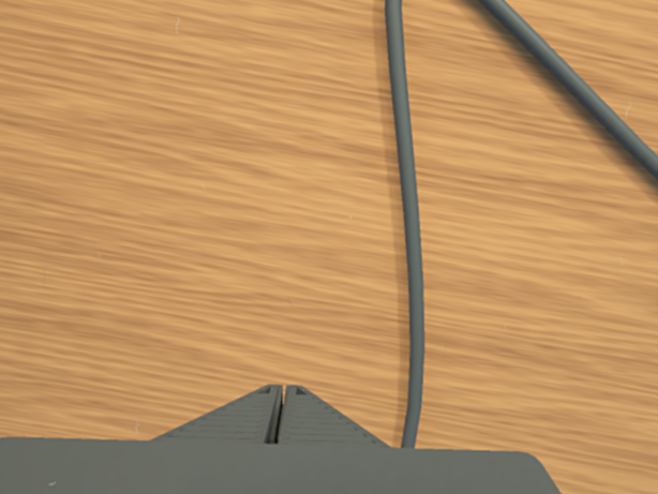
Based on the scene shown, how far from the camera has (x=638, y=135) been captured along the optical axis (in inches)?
8.26

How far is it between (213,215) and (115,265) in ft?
0.162

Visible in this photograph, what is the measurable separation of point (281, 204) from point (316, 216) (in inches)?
0.62

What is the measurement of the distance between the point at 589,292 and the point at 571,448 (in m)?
0.078

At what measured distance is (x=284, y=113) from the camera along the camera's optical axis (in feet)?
0.689

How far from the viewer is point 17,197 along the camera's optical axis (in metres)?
0.221

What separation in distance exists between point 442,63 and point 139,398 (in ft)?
0.649

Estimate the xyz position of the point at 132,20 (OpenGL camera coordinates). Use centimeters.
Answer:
(-7.6, 8.8, -20.2)

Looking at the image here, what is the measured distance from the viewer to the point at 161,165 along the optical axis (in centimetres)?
21.6

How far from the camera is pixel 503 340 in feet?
0.765

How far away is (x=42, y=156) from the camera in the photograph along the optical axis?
0.216 m

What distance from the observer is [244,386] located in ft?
0.791

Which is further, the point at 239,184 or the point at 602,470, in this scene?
the point at 602,470

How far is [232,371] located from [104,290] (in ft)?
0.219

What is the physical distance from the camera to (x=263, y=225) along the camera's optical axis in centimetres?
22.2

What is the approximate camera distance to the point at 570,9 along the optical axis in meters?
0.199

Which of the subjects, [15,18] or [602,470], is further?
[602,470]

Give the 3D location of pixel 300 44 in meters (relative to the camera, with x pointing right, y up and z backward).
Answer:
(-0.011, 0.079, -0.203)

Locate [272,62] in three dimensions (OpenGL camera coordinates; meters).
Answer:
(-0.022, 0.072, -0.205)

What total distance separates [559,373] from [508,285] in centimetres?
4.9
